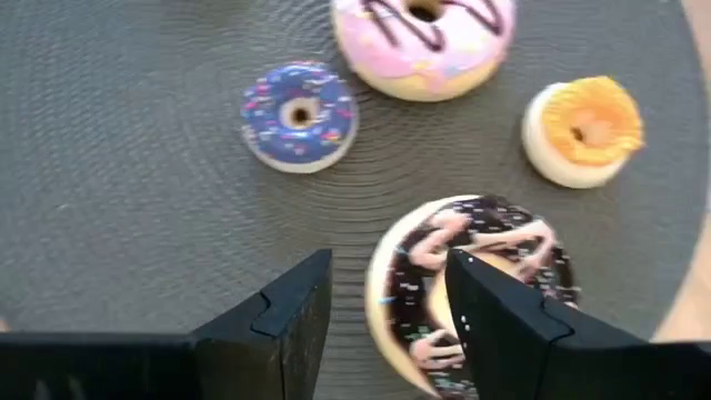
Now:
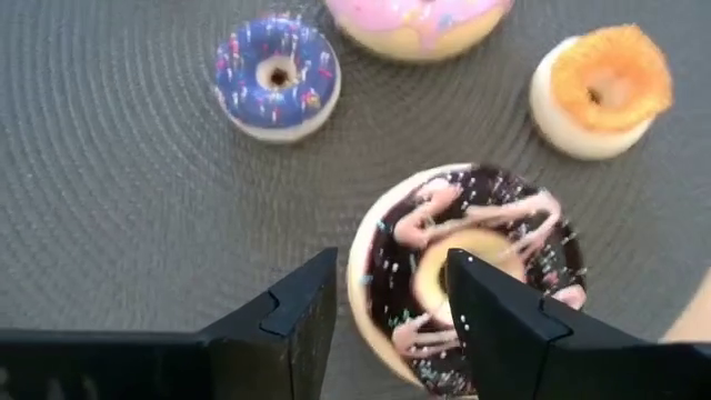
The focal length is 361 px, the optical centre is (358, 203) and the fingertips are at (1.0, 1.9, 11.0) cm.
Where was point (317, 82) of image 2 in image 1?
[336, 122]
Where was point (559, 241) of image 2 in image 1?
[554, 263]
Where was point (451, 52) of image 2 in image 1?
[454, 96]
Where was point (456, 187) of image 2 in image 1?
[464, 216]
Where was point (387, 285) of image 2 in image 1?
[403, 303]
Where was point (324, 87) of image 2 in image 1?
[342, 126]
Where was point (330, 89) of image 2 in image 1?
[347, 127]
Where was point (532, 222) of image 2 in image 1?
[531, 247]
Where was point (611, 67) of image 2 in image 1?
[592, 111]
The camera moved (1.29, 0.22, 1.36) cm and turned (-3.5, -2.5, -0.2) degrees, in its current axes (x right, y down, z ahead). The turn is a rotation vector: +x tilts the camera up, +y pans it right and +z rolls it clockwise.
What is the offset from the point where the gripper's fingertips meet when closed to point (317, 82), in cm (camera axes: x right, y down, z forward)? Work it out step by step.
Match in image 1: (336, 122)
Lens distortion: small
With the camera's turn undone = (336, 122) rotated by (3.5, 2.5, 0.2) degrees = (352, 99)
Shift in x = 352 - 317 = 35 px
Pixels from centre = 352 - 358 = -6 px
Depth = (focal length * move right - pixels from centre * move ahead) / shift = (361 * 1.29 - (-6) * 1.36) / 35 = (465.69 - (-8.16)) / 35 = 473.85 / 35 = 13.5 cm
Right of the camera = (x - centre x) * depth / focal length = (317 - 358) * 13.5 / 361 = -1.5 cm
Down from the camera = (y - centre y) * depth / focal length = (82 - 203) * 13.5 / 361 = -4.5 cm
From the fingertips = (right, down, depth) - fingertips = (-1.5, -4.5, 13.5) - (1.0, 1.9, 11.0) = (-2.5, -6.4, 2.5) cm
Between the fingers? no
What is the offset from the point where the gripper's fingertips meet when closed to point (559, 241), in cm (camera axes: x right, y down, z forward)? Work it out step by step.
Match in image 1: (554, 263)
Lens distortion: small, but there's too little parallax to triangulate reliably
Estimated depth ≈ 11.4 cm
Right of the camera = (x - centre x) * depth / focal length = (559 - 358) * 11.4 / 361 = 6.3 cm
Down from the camera = (y - centre y) * depth / focal length = (241 - 203) * 11.4 / 361 = 1.2 cm
From the fingertips = (right, down, depth) - fingertips = (6.3, 1.2, 11.4) - (1.0, 1.9, 11.0) = (5.3, -0.7, 0.4) cm
Between the fingers? no
